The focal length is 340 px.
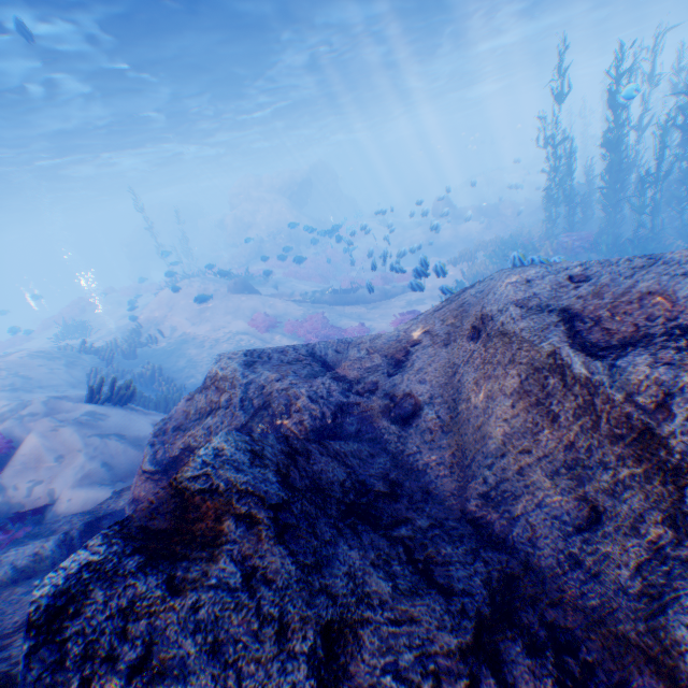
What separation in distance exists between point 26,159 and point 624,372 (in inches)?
1336

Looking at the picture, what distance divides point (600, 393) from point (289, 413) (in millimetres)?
3061

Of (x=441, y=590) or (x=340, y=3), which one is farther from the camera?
(x=340, y=3)

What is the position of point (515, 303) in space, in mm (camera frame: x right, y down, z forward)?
(1800, -423, 3611)

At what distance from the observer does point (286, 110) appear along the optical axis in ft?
92.8

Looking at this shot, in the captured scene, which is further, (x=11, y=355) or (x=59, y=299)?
(x=59, y=299)

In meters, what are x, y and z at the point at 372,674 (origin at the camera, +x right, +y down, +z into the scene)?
(0.16, 1.82, 1.90)

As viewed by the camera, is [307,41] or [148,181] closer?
[307,41]

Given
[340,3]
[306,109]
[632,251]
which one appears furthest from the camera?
[306,109]

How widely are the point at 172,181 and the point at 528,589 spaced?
58022 mm

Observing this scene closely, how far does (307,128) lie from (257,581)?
43595 mm

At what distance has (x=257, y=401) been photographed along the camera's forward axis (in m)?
4.31

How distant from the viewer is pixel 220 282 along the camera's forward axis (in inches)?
826

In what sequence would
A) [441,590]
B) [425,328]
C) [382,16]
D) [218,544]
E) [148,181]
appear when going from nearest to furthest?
[218,544] → [441,590] → [425,328] → [382,16] → [148,181]

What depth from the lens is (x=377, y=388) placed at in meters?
4.30

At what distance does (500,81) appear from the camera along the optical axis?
4009 centimetres

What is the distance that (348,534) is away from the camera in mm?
2598

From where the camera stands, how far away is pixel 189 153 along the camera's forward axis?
34281 mm

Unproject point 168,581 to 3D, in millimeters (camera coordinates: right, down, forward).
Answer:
(-998, 1346, 1954)

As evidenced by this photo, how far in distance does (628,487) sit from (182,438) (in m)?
4.61

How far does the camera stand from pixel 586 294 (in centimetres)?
351

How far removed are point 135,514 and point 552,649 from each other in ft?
9.00

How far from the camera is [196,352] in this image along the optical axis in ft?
50.5
